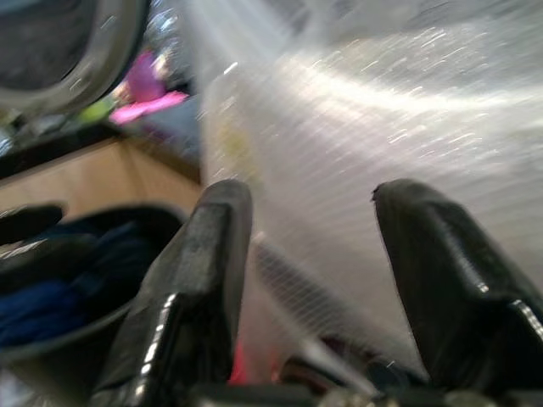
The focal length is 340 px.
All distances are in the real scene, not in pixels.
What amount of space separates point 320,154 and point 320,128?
19 mm

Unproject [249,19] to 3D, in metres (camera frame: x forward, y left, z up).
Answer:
(0.252, 0.018, 0.133)

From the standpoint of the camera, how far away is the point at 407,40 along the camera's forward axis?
175mm

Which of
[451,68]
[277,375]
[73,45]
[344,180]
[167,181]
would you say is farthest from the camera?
[167,181]

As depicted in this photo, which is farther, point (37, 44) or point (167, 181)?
point (167, 181)

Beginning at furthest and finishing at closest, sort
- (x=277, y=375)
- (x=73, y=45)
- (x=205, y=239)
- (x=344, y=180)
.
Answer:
(x=277, y=375) → (x=73, y=45) → (x=344, y=180) → (x=205, y=239)

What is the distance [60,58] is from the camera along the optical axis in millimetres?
328

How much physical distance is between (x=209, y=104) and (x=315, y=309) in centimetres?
23.3

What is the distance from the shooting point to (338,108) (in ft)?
0.682

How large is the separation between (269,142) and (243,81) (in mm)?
51

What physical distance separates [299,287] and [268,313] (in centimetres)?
10.6

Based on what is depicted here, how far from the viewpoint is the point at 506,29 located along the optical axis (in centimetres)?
14.3

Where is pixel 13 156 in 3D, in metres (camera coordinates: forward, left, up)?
(0.963, 0.735, 0.122)

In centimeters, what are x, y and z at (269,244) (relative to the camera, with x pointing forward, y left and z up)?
(36.6, 0.3, -4.8)

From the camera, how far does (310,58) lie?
219 millimetres

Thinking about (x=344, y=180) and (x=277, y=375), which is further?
(x=277, y=375)

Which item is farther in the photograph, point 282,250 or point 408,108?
point 282,250

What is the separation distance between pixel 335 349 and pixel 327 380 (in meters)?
0.070

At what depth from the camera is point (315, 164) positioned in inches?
9.60

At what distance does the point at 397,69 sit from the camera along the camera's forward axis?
0.583 feet

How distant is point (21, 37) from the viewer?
331mm

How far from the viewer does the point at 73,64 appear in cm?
33.9
